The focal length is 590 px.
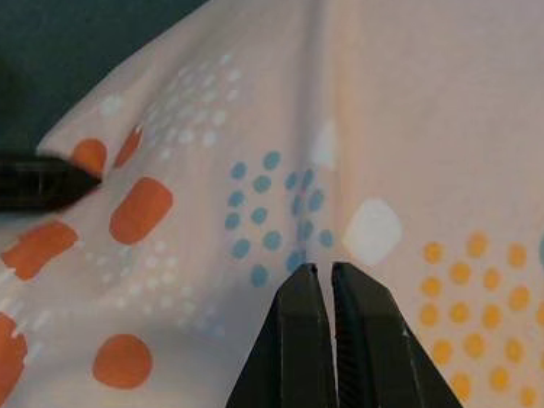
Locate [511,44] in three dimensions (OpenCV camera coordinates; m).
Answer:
(0.104, -0.070, 0.257)

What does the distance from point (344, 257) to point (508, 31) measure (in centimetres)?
13.5

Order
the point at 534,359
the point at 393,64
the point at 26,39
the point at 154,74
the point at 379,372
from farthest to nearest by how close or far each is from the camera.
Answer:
the point at 26,39 → the point at 154,74 → the point at 393,64 → the point at 534,359 → the point at 379,372

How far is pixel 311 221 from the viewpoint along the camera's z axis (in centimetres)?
21.9

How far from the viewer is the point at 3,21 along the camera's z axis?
36.1cm

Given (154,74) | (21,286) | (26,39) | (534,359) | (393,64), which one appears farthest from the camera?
(26,39)

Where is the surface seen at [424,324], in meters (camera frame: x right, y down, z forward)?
(0.052, 0.041, 0.199)

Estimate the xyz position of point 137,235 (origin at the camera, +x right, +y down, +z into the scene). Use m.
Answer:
(-0.053, 0.013, 0.231)

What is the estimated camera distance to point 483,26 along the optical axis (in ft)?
0.867

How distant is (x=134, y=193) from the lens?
243 millimetres

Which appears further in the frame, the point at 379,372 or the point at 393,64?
the point at 393,64

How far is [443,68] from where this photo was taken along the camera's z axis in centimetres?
25.1

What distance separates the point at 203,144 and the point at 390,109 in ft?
0.260

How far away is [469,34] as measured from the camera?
10.31 inches

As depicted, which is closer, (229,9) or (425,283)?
(425,283)

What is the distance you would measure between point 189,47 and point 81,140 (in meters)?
0.071

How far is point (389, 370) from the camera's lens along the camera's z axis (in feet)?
0.253

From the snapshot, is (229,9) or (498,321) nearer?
(498,321)

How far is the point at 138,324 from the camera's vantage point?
0.693ft

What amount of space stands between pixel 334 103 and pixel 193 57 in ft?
0.273

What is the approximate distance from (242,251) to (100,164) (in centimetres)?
8.7

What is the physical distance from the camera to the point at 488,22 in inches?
10.44

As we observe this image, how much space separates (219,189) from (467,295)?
0.333 ft
